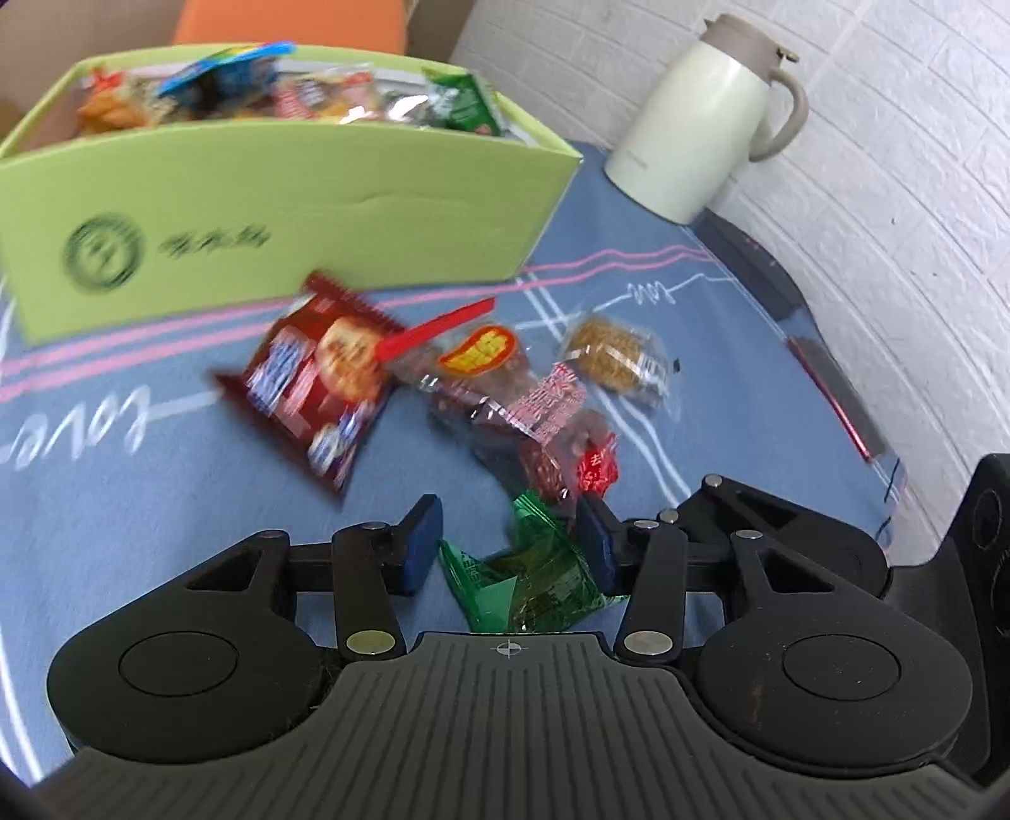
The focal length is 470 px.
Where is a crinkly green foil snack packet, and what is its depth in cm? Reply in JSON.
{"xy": [530, 577], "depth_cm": 13.9}
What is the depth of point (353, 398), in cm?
16.0
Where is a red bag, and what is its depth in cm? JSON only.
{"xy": [315, 385], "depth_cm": 15.4}
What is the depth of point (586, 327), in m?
0.255
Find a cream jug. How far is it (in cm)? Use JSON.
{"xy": [694, 120], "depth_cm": 41.3}
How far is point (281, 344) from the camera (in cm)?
15.4
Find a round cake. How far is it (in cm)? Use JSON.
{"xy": [615, 359], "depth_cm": 24.1}
